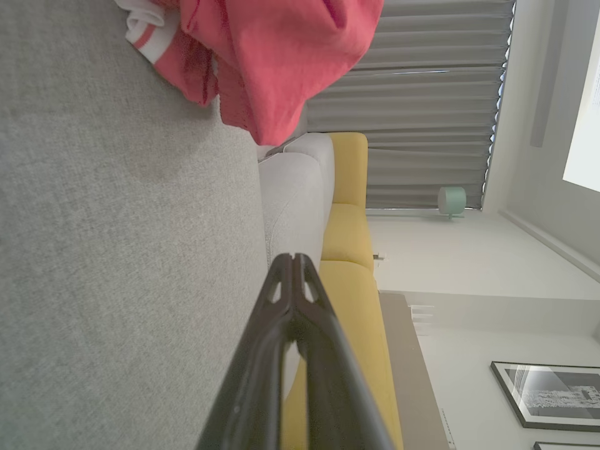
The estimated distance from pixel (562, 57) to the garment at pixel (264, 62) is 12.4 feet.
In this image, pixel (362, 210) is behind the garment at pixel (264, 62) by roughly 8.6 feet.
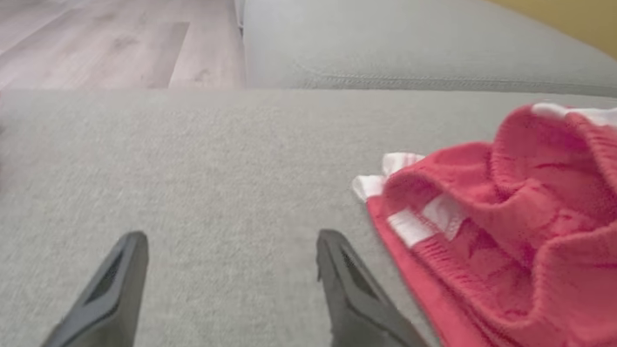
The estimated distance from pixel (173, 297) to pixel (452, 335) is 0.4 feet.
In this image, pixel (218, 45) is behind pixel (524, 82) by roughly 4.0 feet.
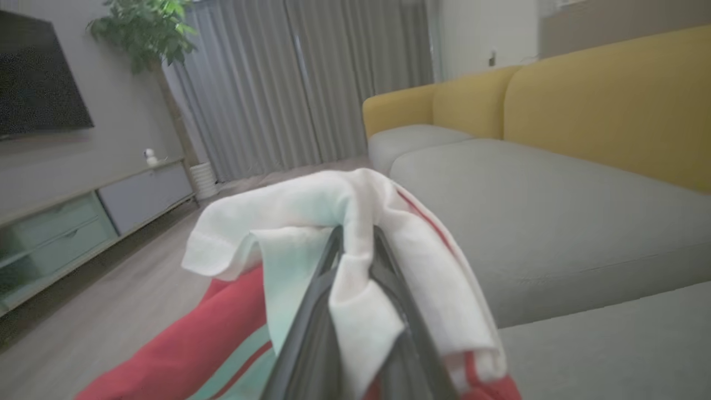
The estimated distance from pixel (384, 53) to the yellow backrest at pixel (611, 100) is 9.4 feet.
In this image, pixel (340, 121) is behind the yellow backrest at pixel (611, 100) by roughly 8.6 feet.
